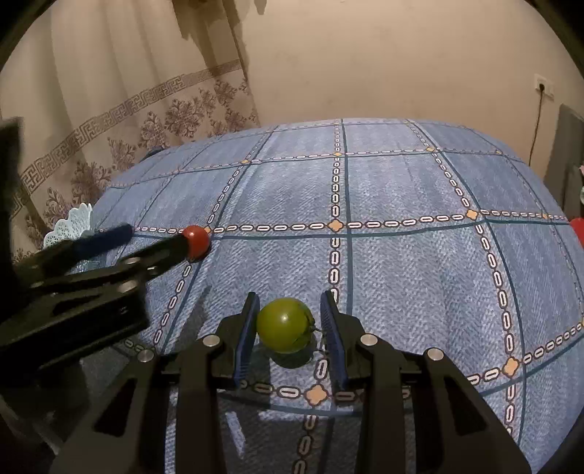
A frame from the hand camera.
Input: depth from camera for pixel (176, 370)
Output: The camera is 6.2 centimeters from pixel (176, 370).
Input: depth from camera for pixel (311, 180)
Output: The camera is 22.9 centimeters from pixel (311, 180).
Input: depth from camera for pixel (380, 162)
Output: The camera is 22.9 centimeters from pixel (380, 162).
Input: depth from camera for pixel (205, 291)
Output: The camera is 16.4 centimeters from pixel (205, 291).
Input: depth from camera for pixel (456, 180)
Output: The camera is 17.8 centimeters from pixel (456, 180).
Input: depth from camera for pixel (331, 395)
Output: The camera is 9.9 centimeters from pixel (331, 395).
